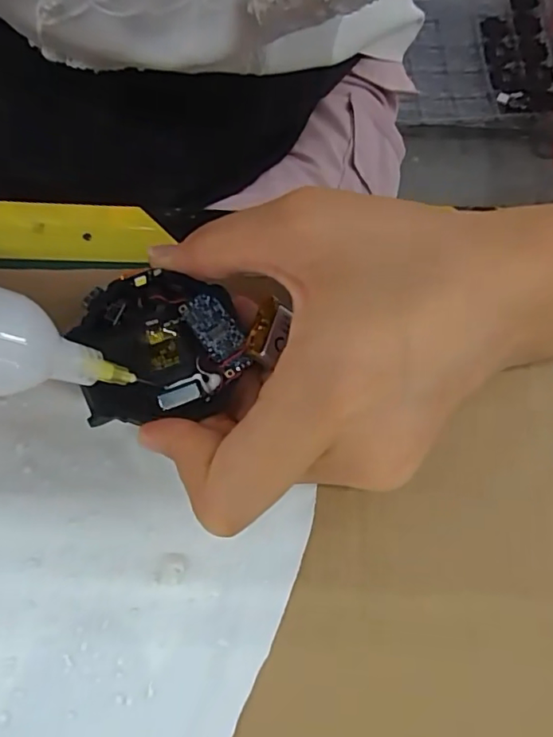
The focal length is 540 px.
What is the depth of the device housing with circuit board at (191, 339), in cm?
16.4
